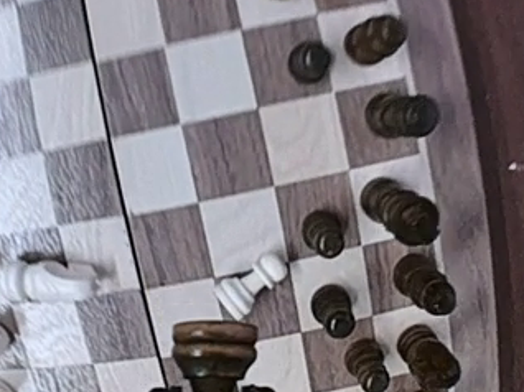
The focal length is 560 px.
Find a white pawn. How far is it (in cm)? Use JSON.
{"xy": [238, 292], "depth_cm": 19.9}
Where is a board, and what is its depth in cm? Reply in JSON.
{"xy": [84, 20], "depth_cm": 21.6}
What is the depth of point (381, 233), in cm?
20.9
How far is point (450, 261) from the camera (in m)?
0.208
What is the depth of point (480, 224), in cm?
20.7
